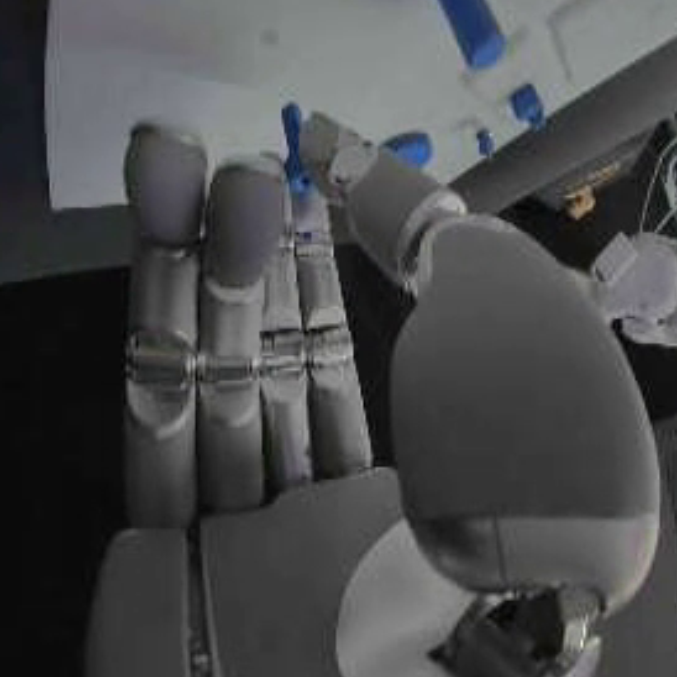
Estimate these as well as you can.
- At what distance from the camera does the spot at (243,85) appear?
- 13.0 centimetres.
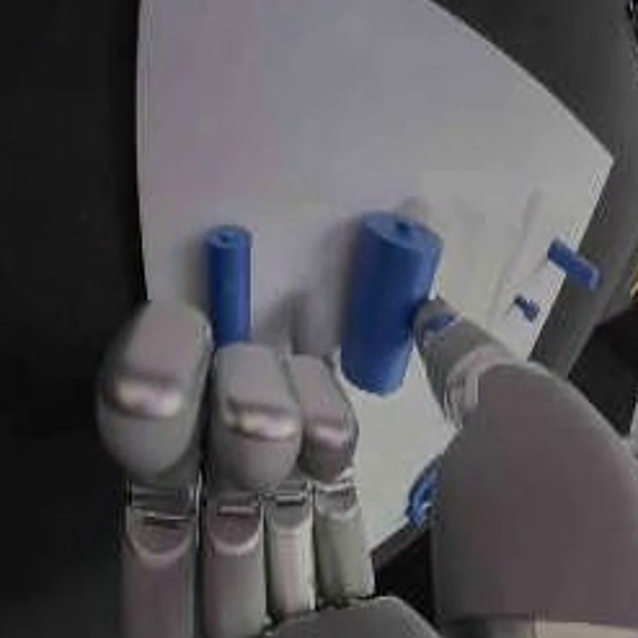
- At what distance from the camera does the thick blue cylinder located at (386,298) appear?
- 13.5 centimetres.
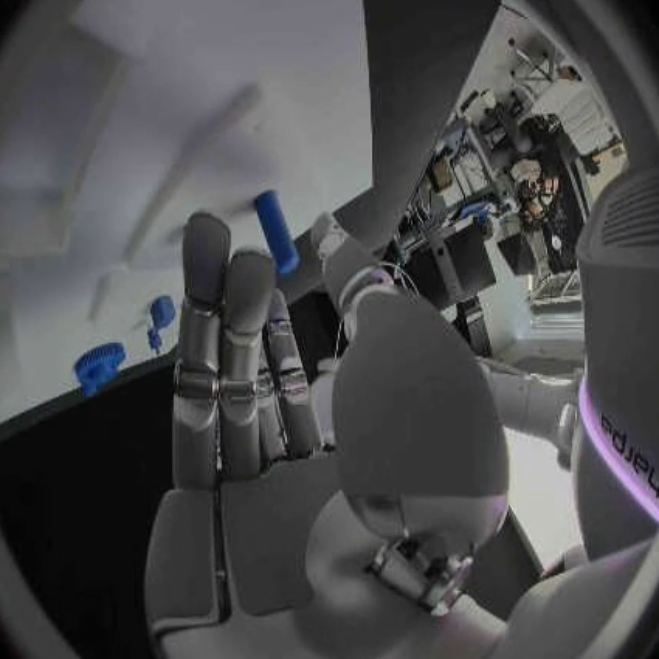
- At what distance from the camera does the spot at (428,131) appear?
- 14.8 centimetres.
